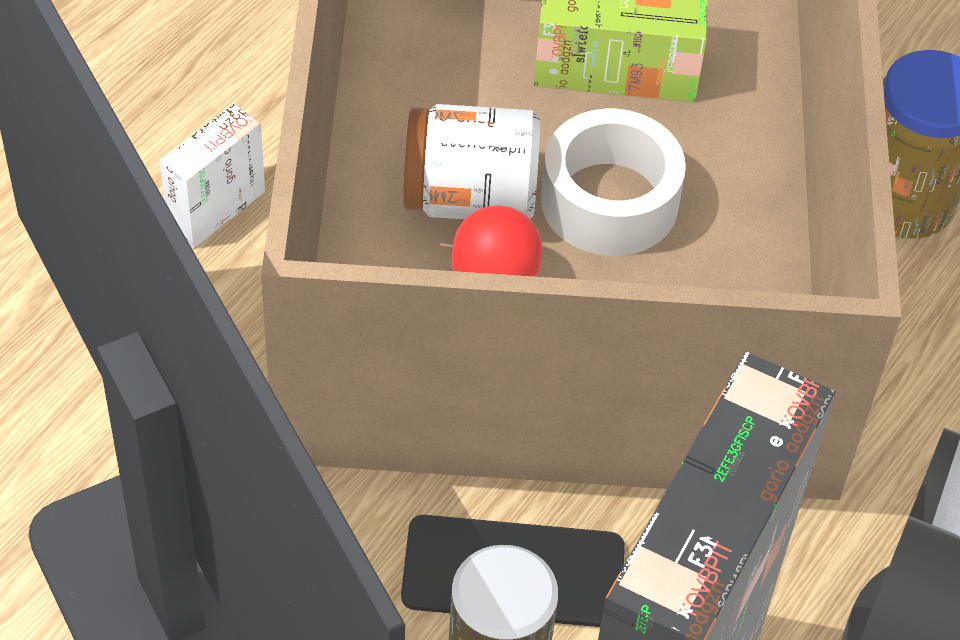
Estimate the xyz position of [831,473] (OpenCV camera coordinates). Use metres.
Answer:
(0.244, 0.106, 1.496)

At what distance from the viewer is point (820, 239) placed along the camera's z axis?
160.2 cm

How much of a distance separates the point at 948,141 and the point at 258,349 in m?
0.525

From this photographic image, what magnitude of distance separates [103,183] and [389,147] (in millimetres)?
540

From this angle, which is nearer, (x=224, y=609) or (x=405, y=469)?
(x=224, y=609)

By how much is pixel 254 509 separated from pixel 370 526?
37.4cm

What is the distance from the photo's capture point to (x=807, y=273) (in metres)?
1.638

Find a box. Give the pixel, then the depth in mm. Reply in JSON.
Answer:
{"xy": [623, 46], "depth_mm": 1690}

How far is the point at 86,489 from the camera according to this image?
1492 mm

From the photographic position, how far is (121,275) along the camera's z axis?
1230mm

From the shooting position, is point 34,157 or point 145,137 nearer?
point 34,157

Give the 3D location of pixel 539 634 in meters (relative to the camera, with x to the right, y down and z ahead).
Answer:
(0.037, 0.194, 1.329)

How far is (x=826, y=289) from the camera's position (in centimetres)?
156.0

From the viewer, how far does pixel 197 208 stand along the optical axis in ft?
5.250

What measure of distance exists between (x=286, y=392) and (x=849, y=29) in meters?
0.476

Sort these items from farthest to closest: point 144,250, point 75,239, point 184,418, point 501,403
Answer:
point 501,403, point 75,239, point 184,418, point 144,250

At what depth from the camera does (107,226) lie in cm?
121.2

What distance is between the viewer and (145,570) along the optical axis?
1403mm
